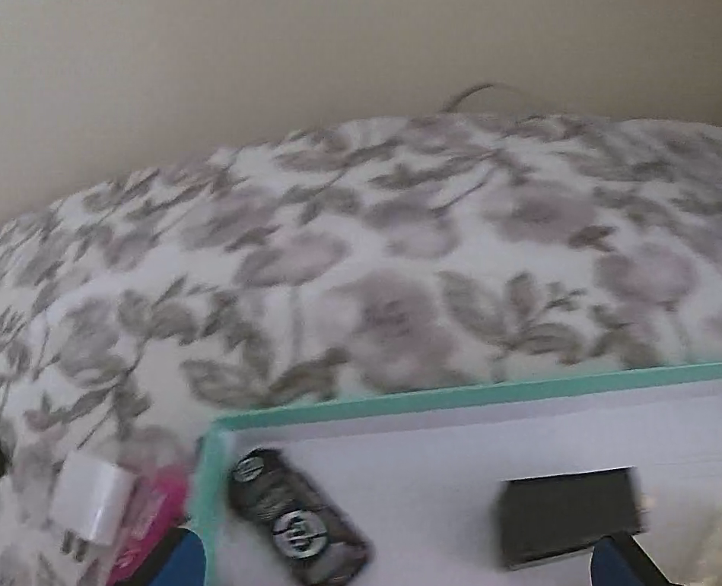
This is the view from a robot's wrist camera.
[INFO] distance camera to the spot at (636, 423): 18.8 cm
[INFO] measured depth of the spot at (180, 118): 41.1 cm
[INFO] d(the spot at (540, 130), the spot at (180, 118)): 32.2 cm
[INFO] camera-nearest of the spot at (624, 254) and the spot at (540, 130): the spot at (624, 254)
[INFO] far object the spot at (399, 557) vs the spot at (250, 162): the spot at (250, 162)
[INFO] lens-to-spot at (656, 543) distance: 15.2 cm
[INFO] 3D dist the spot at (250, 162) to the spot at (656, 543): 38.4 cm
